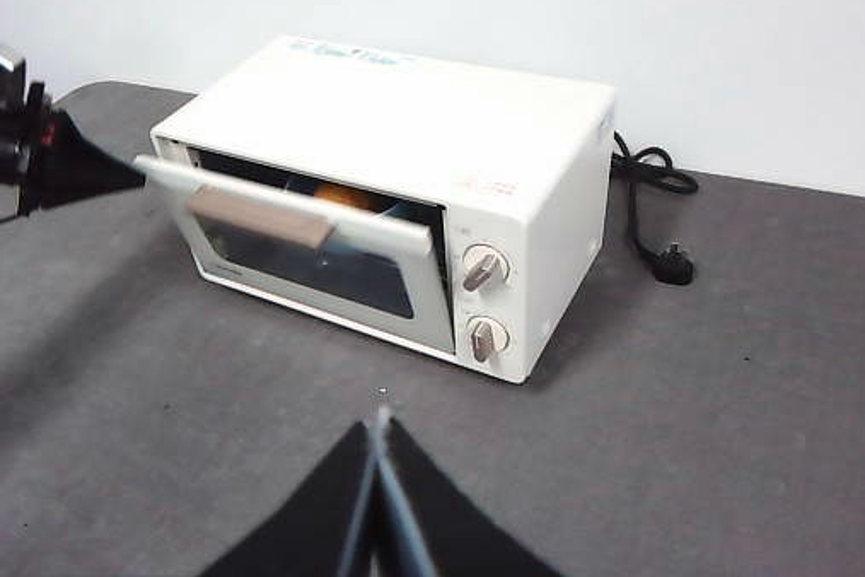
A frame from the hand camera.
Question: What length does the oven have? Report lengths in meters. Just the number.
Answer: 0.413

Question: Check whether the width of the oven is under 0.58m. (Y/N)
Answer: Y

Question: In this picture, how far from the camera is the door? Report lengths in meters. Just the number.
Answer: 0.623

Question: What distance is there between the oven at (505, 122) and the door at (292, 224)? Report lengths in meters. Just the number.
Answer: 0.194

